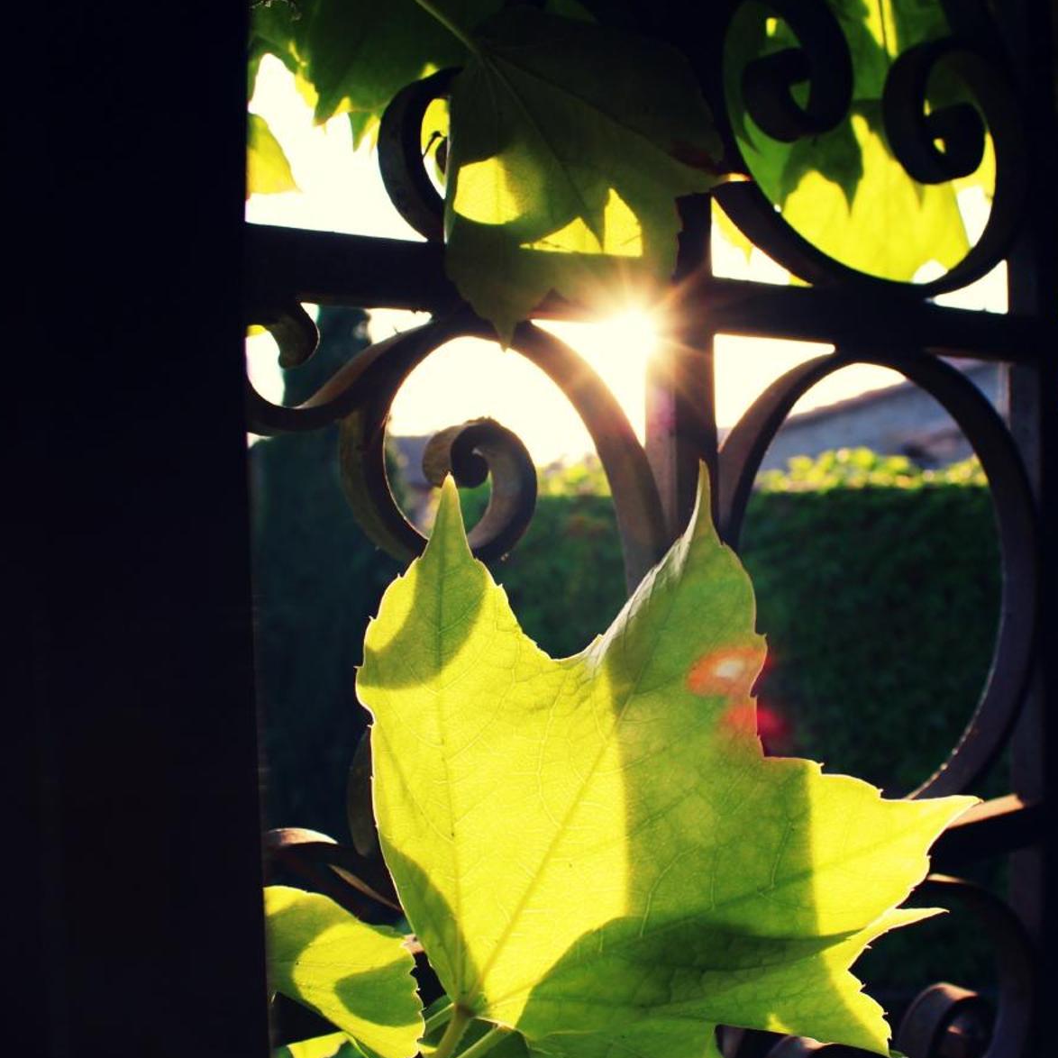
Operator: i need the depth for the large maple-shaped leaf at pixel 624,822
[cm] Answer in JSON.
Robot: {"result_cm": 44.1}
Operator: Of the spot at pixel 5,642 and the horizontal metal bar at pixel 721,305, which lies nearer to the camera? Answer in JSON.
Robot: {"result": "spot at pixel 5,642"}
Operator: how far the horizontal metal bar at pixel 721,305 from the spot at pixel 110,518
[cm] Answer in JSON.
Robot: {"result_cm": 35.8}
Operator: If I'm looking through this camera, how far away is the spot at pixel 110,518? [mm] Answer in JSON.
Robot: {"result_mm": 394}
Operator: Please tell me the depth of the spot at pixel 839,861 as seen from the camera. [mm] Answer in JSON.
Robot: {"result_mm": 446}
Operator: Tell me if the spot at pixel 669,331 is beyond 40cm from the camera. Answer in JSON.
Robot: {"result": true}
